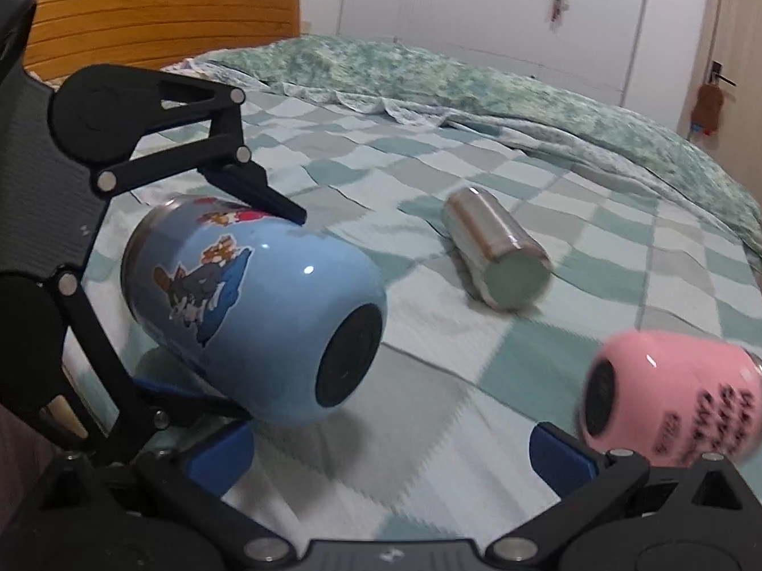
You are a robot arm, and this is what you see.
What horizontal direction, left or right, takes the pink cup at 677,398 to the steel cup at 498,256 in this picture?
left
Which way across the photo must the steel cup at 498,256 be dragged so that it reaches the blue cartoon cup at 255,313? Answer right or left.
left
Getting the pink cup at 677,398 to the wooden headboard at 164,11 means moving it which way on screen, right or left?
left
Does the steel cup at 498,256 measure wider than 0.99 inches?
yep
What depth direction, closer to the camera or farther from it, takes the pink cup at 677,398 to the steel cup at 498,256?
farther
